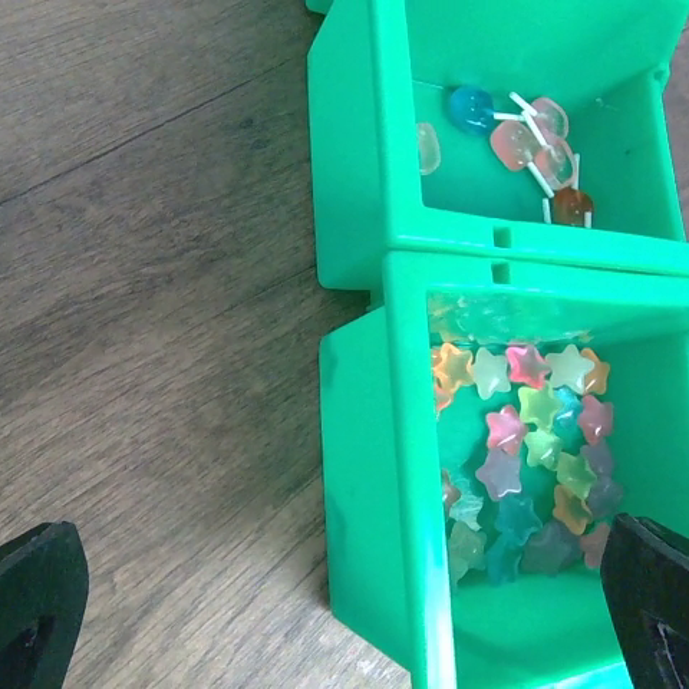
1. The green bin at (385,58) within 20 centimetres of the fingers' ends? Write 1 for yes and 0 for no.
1
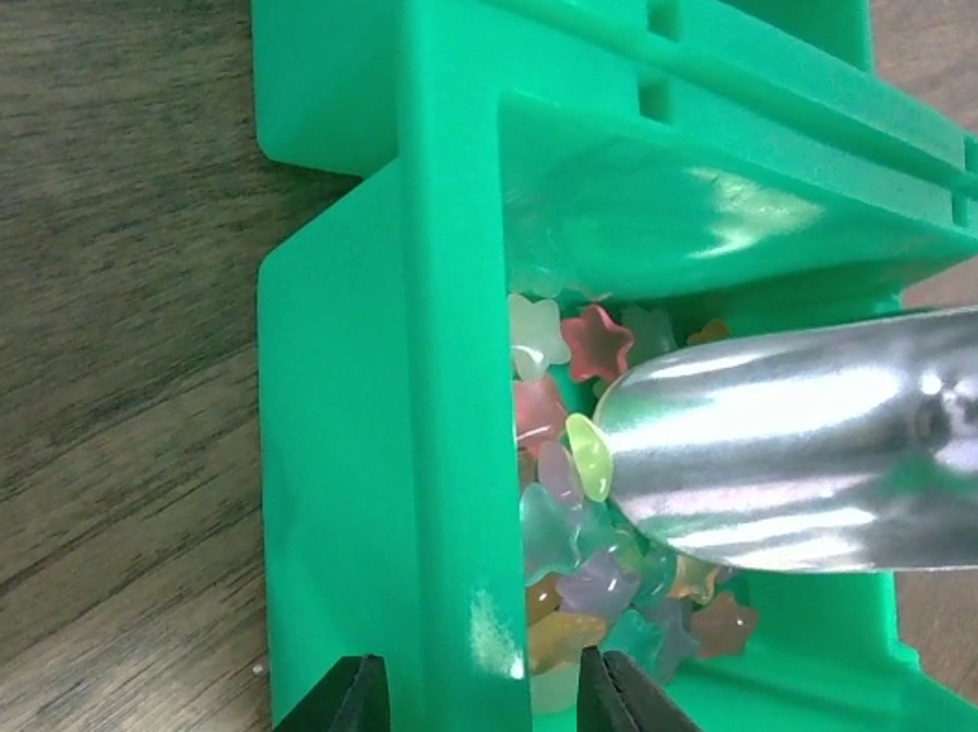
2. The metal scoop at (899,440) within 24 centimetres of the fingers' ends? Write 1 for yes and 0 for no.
1
